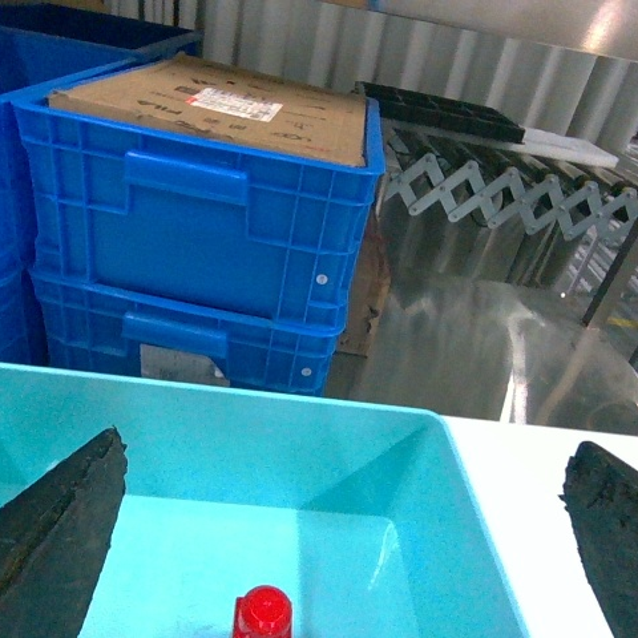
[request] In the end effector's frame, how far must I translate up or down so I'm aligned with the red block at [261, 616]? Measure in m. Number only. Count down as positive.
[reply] 0.19
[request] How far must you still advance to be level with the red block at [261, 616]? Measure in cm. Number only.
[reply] 8
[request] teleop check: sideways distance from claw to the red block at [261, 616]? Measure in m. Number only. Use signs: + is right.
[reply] -0.03
